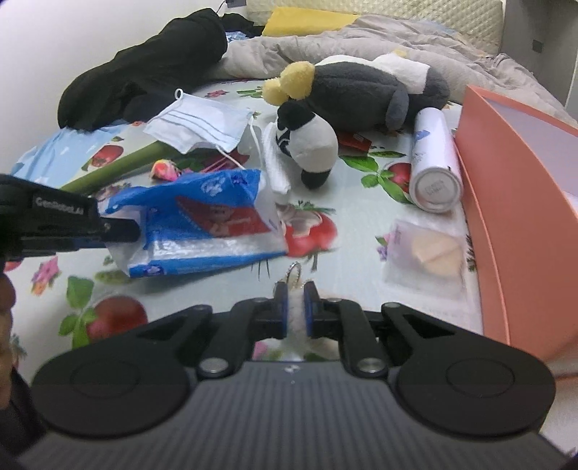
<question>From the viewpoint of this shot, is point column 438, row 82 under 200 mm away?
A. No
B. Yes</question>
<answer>A</answer>
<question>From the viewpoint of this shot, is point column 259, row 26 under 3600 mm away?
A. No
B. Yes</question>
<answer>B</answer>
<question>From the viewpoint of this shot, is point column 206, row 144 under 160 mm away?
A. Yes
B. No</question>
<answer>B</answer>
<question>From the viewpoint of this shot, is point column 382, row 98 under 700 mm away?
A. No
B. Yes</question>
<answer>B</answer>
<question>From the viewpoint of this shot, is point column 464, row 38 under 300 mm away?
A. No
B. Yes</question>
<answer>A</answer>
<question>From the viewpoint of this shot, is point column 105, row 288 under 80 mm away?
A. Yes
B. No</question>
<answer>B</answer>
